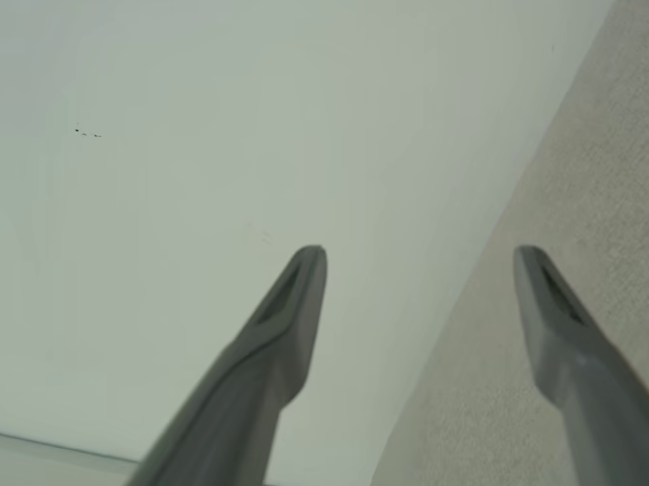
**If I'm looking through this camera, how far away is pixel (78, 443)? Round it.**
Pixel (78, 443) sits 118cm from the camera.

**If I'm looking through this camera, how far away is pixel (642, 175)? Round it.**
The camera is separated from pixel (642, 175) by 23cm.

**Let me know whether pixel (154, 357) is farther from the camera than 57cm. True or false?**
True

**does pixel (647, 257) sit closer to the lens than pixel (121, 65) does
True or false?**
True

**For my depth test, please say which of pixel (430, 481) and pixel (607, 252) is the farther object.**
Between pixel (607, 252) and pixel (430, 481), the one that lies farther from the camera is pixel (430, 481).

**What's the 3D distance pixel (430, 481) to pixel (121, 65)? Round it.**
The straight-line distance between pixel (430, 481) and pixel (121, 65) is 59cm.

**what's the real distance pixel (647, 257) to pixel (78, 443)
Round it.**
Pixel (647, 257) and pixel (78, 443) sit about 128cm from each other.

